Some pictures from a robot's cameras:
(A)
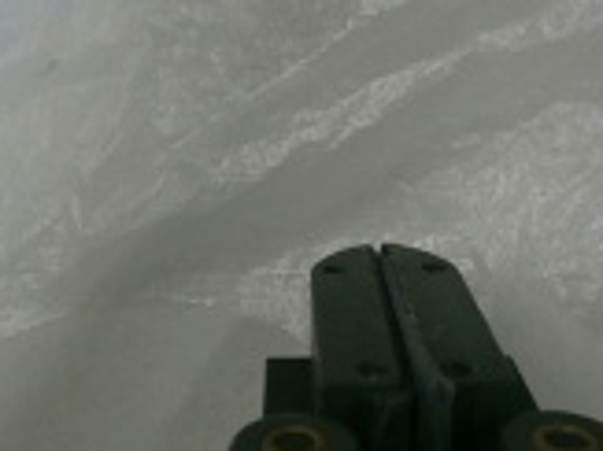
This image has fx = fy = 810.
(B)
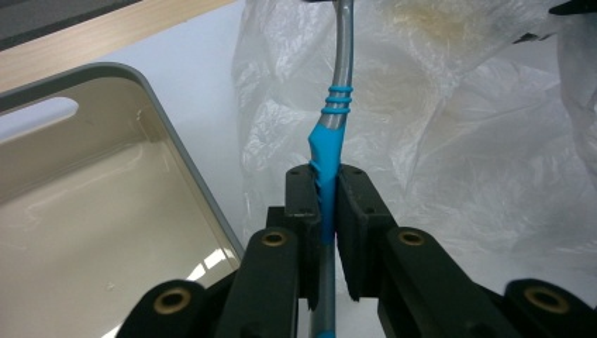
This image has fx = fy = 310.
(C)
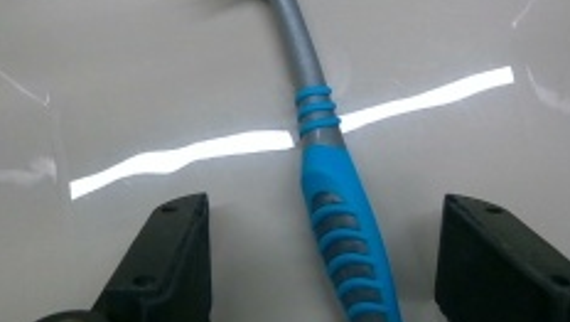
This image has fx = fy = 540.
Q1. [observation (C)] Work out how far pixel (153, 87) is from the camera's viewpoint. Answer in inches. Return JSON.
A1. {"answer_in": 4.7}

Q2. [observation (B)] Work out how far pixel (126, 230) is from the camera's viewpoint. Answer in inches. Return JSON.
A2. {"answer_in": 10.1}

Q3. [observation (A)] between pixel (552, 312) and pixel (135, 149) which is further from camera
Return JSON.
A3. {"answer": "pixel (135, 149)"}

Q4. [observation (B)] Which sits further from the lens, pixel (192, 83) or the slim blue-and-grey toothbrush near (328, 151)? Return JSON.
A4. {"answer": "pixel (192, 83)"}

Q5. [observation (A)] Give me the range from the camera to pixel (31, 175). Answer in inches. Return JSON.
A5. {"answer_in": 5.3}

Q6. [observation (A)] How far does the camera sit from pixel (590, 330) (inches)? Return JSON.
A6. {"answer_in": 4.3}

